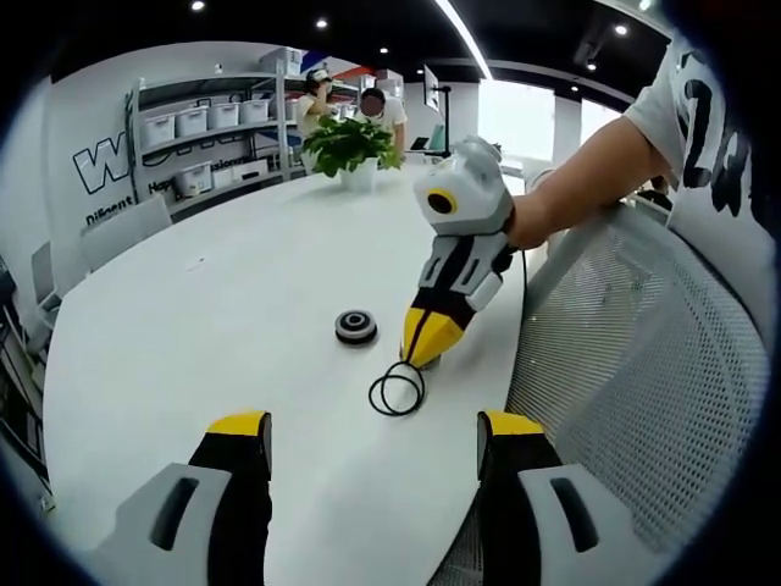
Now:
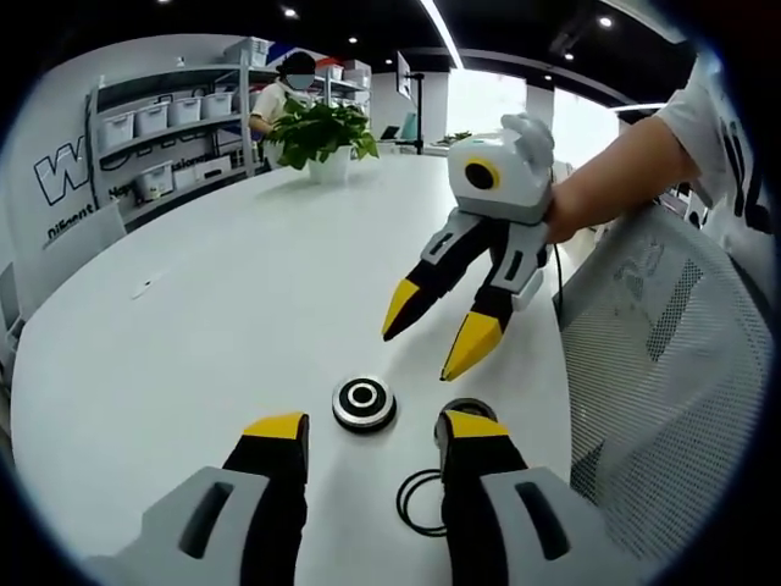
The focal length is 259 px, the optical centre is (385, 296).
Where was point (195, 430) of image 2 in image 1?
[239, 344]
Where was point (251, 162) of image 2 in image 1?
[287, 167]
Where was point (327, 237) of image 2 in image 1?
[350, 232]
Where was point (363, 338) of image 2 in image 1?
[364, 295]
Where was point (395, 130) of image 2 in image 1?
[425, 140]
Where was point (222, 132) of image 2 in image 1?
[259, 136]
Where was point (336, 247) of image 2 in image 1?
[356, 239]
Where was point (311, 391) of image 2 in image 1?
[324, 322]
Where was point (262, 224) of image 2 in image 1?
[299, 221]
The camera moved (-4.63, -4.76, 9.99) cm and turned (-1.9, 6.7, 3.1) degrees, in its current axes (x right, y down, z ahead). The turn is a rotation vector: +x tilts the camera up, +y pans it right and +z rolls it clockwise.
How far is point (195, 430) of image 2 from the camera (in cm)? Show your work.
In image 1: (239, 344)
Lens distortion: too large to triangulate
Depth by eye ≈ 14.0 cm
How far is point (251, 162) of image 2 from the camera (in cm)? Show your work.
In image 1: (287, 167)
Lens distortion: too large to triangulate
Depth by eye ≈ 205.8 cm
